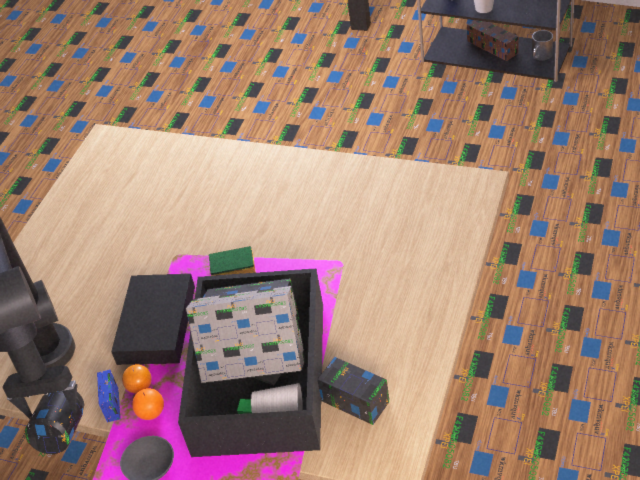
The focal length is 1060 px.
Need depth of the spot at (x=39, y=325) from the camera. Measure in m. 2.24 meters.
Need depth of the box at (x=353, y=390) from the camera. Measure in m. 2.09 meters.
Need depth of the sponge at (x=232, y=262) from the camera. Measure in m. 2.43 meters.
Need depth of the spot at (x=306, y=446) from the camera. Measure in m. 2.08 meters.
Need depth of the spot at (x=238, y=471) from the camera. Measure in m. 2.08 meters.
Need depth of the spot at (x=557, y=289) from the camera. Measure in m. 3.11 meters.
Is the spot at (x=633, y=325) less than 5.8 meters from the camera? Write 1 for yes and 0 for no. 1
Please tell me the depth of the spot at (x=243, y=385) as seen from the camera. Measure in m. 2.23 meters.
